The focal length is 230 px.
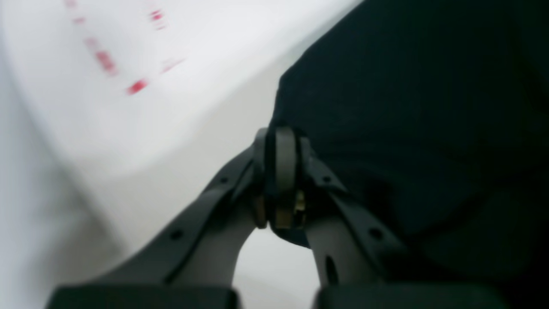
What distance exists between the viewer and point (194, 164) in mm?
254

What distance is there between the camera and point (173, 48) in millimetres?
224

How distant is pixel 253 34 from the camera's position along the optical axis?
7.47 inches

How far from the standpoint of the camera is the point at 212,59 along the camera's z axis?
21.2 cm

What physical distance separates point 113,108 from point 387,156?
0.30m

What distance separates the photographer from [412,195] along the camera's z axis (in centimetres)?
17.7

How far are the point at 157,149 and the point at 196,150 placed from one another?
0.06m

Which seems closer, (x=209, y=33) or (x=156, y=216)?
(x=209, y=33)

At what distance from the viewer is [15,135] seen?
1.051 ft

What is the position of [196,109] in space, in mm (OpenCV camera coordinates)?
(-83, -48, 234)

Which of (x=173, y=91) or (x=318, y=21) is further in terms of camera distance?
(x=173, y=91)

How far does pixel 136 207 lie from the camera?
312 mm

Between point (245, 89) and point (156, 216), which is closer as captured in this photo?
point (245, 89)

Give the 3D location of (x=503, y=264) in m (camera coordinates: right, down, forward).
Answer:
(0.172, 0.082, 0.175)

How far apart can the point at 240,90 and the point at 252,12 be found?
2.46 inches

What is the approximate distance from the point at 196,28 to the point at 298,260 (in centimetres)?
24.4

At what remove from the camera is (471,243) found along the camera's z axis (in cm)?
18.1

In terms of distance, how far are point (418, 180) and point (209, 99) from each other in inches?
7.59

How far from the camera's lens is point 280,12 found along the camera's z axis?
0.585 feet

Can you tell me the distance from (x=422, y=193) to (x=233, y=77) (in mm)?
182

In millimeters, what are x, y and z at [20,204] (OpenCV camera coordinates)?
(-347, 64, 305)
